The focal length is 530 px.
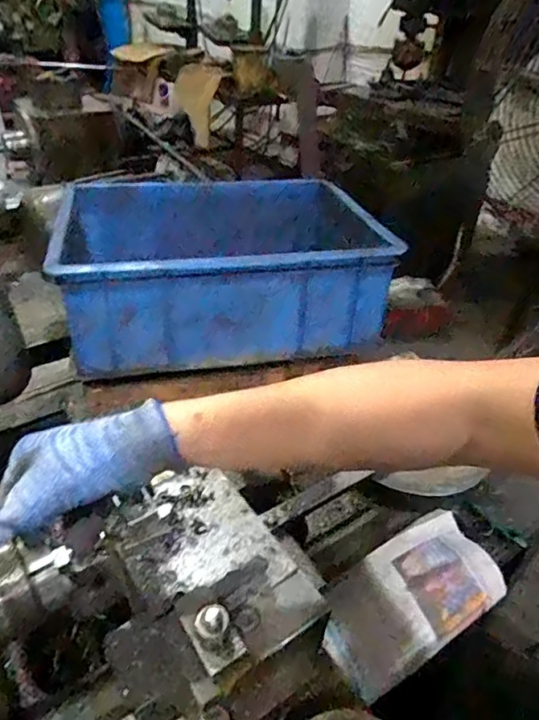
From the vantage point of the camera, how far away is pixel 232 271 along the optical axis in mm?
569

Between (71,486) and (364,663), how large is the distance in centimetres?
39.3

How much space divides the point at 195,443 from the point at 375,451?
0.379ft

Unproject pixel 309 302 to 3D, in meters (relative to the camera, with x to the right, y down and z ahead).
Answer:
(0.047, -0.068, 0.632)

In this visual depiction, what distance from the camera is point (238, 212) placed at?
867mm

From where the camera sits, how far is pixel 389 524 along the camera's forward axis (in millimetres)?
574

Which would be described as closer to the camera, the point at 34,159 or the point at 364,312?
the point at 364,312

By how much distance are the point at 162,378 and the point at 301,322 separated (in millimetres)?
182

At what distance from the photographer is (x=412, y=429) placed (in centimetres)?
33.3

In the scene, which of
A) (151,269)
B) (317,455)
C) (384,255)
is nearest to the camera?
(317,455)

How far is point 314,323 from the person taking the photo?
64.8cm

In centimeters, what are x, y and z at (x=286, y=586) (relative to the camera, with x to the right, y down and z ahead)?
(1.3, 17.4, 40.7)

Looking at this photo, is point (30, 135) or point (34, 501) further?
point (30, 135)

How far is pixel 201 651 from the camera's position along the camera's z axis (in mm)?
331

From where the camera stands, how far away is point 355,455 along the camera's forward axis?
1.130 feet

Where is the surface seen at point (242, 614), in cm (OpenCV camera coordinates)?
(-2.0, 18.7, 38.9)

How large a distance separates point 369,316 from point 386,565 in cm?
29.5

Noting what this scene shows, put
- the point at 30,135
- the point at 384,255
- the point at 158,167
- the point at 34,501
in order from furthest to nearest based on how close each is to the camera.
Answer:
the point at 158,167
the point at 30,135
the point at 384,255
the point at 34,501

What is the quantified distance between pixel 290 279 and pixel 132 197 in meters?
0.335

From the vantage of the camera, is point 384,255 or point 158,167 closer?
point 384,255

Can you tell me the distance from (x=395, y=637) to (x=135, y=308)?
1.474 feet

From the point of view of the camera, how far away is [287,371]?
0.682 meters

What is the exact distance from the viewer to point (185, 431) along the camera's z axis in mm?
332
